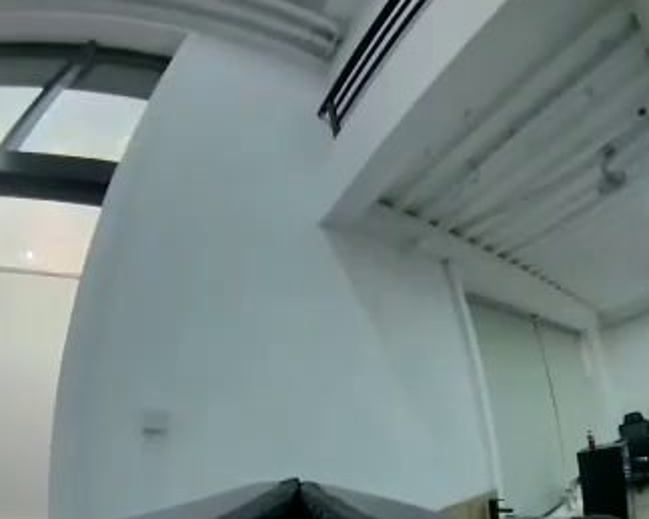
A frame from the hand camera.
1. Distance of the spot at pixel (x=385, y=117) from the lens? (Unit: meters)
1.50
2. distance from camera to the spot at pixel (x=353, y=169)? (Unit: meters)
1.68
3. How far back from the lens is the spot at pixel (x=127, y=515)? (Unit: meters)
0.67
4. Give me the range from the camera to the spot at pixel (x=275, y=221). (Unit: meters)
1.74
